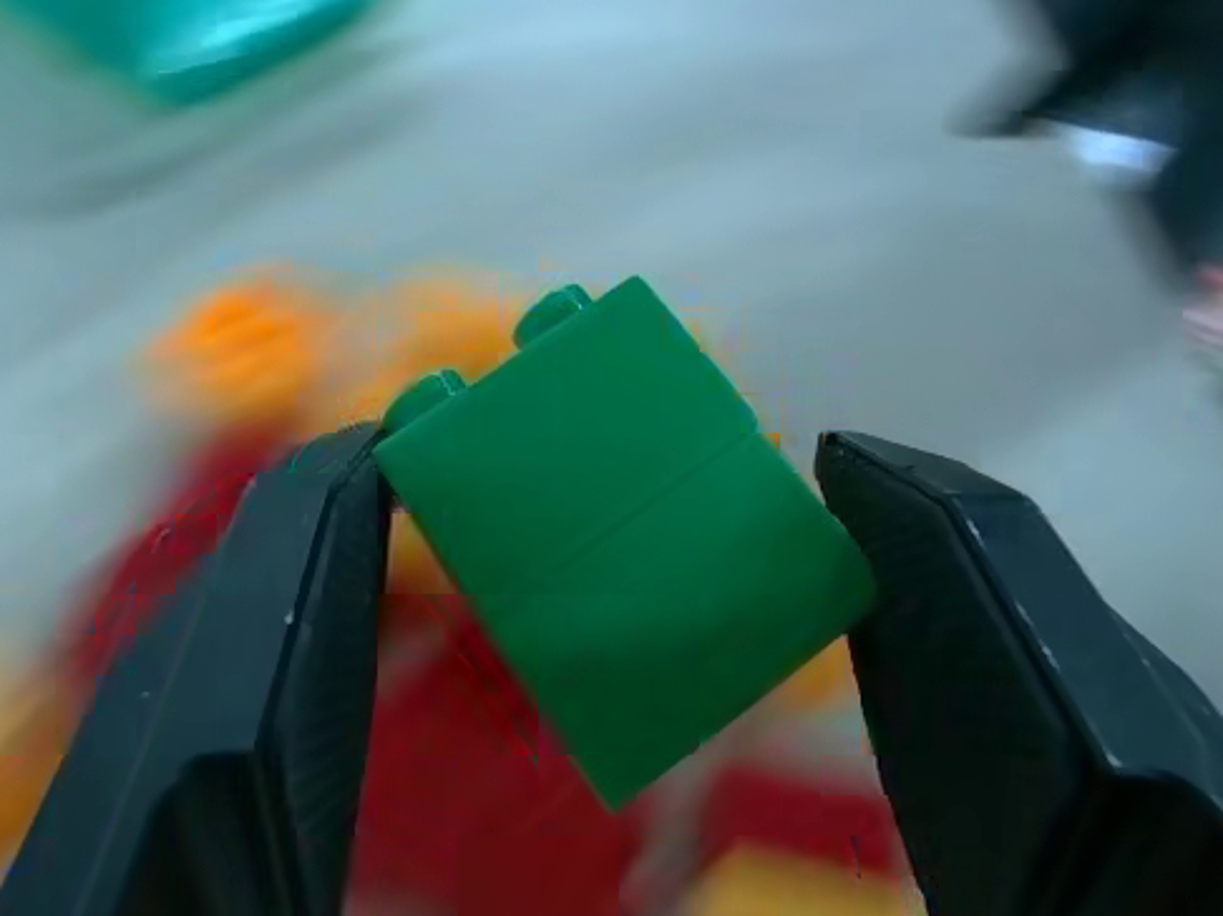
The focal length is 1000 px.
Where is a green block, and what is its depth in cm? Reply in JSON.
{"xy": [635, 544], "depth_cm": 8.8}
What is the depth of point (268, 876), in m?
0.063
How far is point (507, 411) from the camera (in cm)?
9.2
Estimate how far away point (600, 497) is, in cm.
9.0
